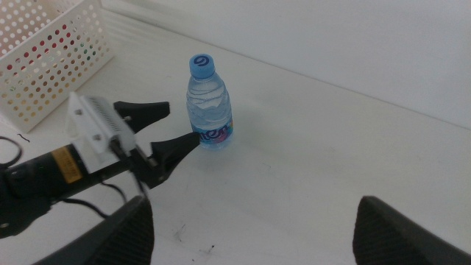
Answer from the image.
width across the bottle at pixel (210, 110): 6.4 centimetres
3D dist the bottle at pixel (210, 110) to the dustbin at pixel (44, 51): 29.3 centimetres
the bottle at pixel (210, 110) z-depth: 46.9 centimetres
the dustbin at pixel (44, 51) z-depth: 53.3 centimetres
